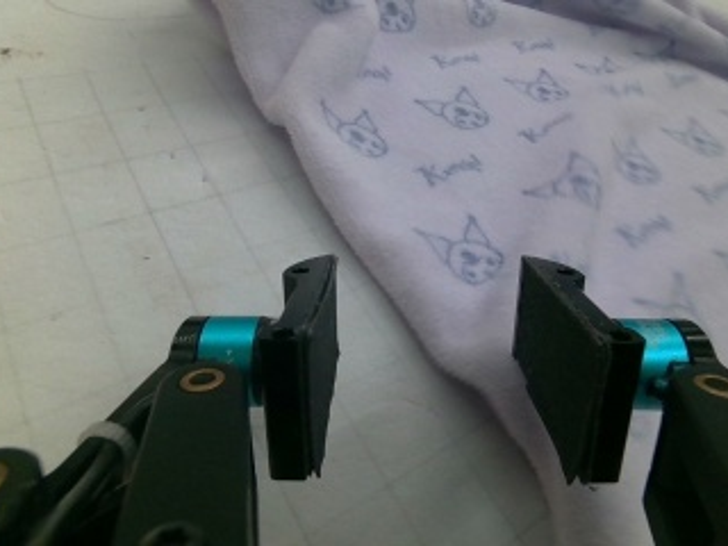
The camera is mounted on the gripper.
I'd like the distance from the camera to the spot at (442,467).
Answer:
Around 0.113 metres.
I'd like the distance from the camera to the spot at (340,510).
Answer:
Around 0.104 metres.
I'd like the distance from the camera to the spot at (119,437).
Answer:
Around 0.064 metres.
I'd like the distance from the camera to the spot at (513,419).
Answer:
Around 0.105 metres.
I'd like the distance from the camera to the spot at (317,194).
Answer:
Around 0.158 metres.
I'd like the distance from the camera to the spot at (19,203).
Answer:
Around 0.136 metres.
How far off is the spot at (635,87) from whoever took this picture?
Answer:
About 0.262 metres from the camera.
